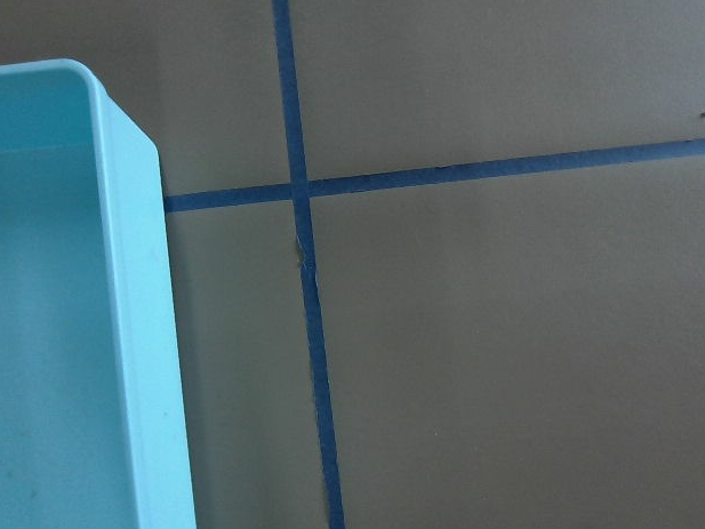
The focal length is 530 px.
**Say the depth of pixel (617, 239).**
13.1 inches

**Camera distance of pixel (581, 286)?**
13.1 inches

**How far does pixel (491, 38) lie from the point of view of this shot?**
13.0 inches

**For this image, determine the depth of pixel (79, 329).**
12.7 inches

**How far is pixel (439, 249) from where the picture was taken?**
13.0 inches

**Distance from camera to pixel (233, 265): does it exceed 20 inches? Reply YES or NO.**
NO

**Camera-to-pixel (674, 160) range?**
13.1 inches

